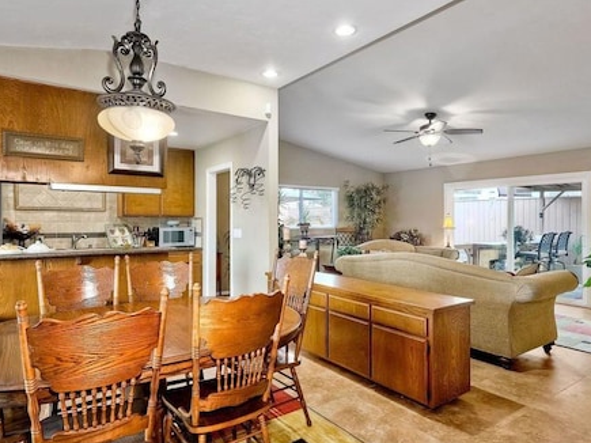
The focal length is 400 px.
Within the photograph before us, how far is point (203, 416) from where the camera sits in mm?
1828

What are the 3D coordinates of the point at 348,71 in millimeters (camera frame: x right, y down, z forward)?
(640, -1812, 4781)

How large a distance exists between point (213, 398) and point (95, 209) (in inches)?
181

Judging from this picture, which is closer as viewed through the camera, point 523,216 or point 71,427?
point 71,427

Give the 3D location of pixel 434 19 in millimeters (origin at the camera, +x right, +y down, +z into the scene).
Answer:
(1226, -1784, 3499)

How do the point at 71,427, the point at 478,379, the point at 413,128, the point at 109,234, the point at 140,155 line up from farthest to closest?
the point at 413,128 > the point at 109,234 > the point at 140,155 > the point at 478,379 > the point at 71,427

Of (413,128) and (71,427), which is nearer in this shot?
(71,427)

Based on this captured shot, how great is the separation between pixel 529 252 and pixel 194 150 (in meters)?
6.38

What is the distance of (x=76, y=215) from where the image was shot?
538 centimetres

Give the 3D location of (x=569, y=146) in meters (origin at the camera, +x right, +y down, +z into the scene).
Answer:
(4.37, -1.20, 6.27)

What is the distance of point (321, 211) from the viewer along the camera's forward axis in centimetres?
878

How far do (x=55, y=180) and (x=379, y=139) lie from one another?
5341mm

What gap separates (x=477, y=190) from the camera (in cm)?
810

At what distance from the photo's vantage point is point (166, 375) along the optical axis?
1.69m

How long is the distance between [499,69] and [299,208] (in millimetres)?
4918

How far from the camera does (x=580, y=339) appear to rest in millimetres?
4496

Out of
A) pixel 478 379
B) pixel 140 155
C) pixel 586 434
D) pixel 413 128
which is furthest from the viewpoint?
pixel 413 128

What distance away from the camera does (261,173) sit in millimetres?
4546

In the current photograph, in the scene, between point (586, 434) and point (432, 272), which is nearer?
point (586, 434)

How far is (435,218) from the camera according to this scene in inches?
335

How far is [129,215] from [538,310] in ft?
17.5

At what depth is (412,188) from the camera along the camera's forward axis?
8.99m

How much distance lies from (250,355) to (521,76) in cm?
431
